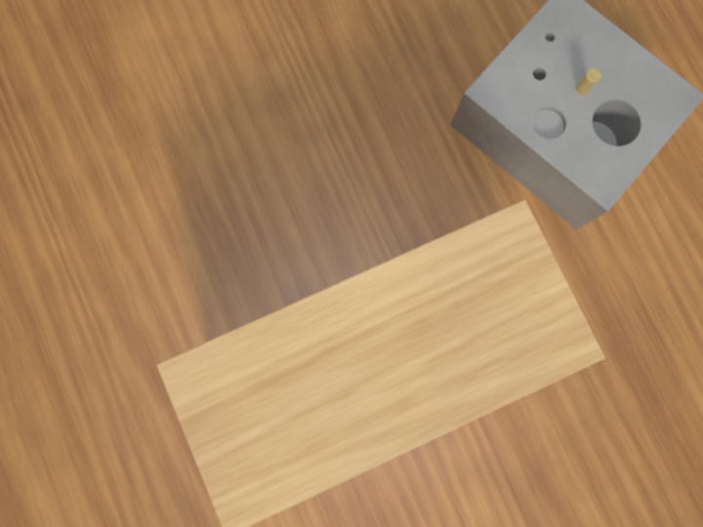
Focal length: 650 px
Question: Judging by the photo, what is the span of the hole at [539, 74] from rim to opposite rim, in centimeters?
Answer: 0.7

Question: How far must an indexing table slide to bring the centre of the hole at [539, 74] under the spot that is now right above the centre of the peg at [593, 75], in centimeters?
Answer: 2.4

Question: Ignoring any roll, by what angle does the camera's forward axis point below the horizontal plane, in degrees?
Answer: 81

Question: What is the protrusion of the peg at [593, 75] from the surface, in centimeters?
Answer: 1.6

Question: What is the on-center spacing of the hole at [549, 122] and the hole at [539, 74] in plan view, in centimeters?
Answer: 2.8

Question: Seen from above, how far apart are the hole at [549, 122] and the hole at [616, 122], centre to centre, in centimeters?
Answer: 3.6

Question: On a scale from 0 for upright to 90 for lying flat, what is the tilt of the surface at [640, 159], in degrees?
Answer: 90

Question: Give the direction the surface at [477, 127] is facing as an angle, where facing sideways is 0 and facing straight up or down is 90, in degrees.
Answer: 0

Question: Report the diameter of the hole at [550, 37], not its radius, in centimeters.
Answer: 0.5

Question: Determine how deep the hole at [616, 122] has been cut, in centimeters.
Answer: 3.2

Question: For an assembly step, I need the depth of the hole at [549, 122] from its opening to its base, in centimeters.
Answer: 0.4

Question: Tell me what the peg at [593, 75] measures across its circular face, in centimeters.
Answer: 0.8

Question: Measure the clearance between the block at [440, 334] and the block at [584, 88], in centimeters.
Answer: 4.8

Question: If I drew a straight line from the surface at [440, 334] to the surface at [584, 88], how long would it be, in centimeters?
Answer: 16.6

